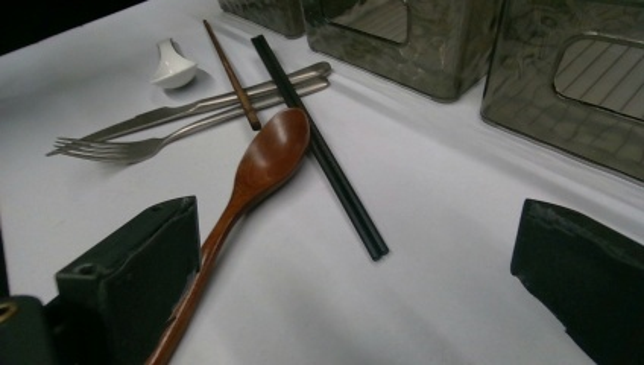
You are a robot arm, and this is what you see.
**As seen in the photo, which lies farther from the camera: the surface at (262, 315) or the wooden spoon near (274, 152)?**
The wooden spoon near (274, 152).

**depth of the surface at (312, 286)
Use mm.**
About 149 millimetres.

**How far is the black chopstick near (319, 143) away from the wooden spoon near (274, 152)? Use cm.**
About 2.8 centimetres.

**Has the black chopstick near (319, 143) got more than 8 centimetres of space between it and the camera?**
Yes.

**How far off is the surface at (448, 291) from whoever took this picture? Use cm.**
About 13.7 centimetres.

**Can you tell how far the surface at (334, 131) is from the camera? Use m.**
About 0.217 metres.

